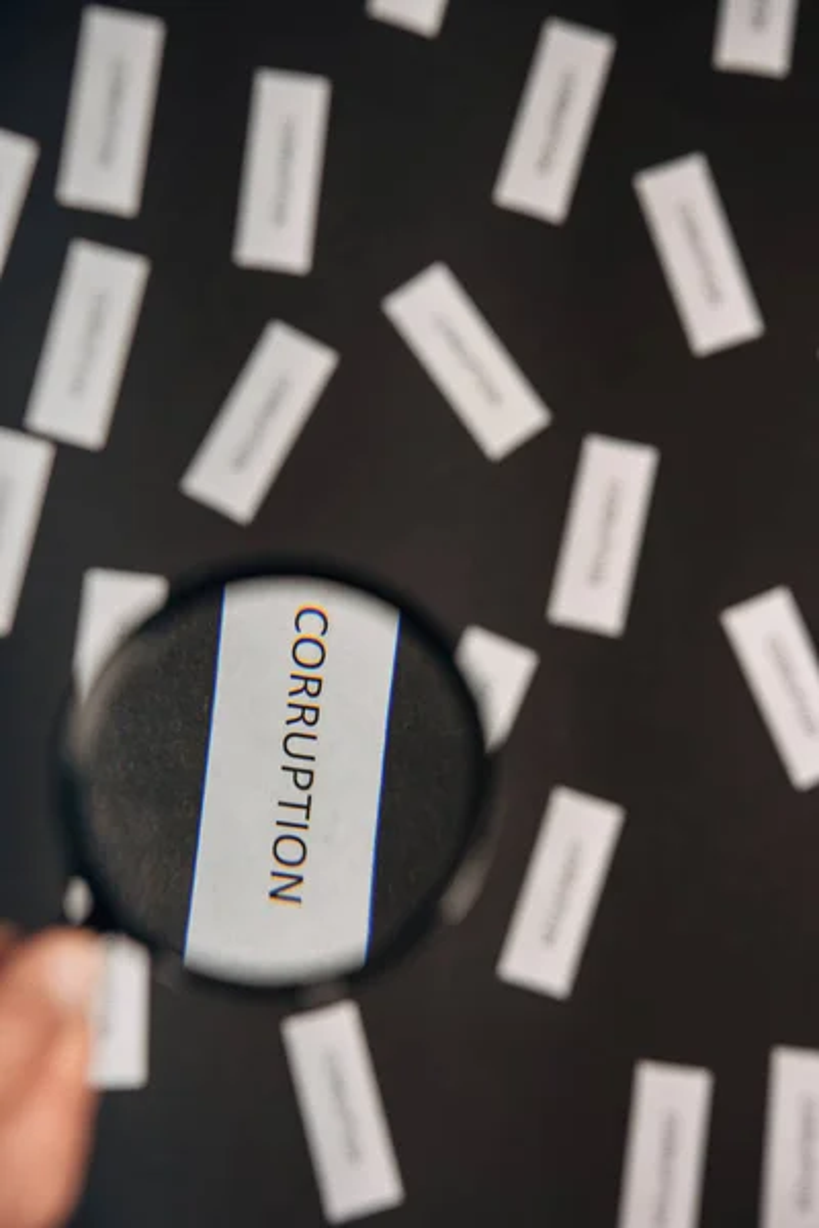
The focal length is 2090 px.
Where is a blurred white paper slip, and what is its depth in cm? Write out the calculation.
Position in the image: (342, 1112)
Edges: (318, 1012), (365, 1214)
Apparent span = √((365 - 318)² + (1214 - 1012)²) = 207 px
Actual span ≈ 4.8 cm
Depth = focal length · actual span / apparent span = 2090 · 4.8 / 207 = 48.5 cm
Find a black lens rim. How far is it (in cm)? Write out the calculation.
Position in the image: (433, 899)
Edges: (68, 842), (482, 739)
Apparent span = √((482 - 68)² + (842 - 739)²) = 427 px
Actual span ≈ 7.3 cm
Depth = focal length · actual span / apparent span = 2090 · 7.3 / 427 = 35.7 cm
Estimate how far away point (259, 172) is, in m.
0.498
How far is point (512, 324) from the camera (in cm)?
50.0
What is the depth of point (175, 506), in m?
0.489
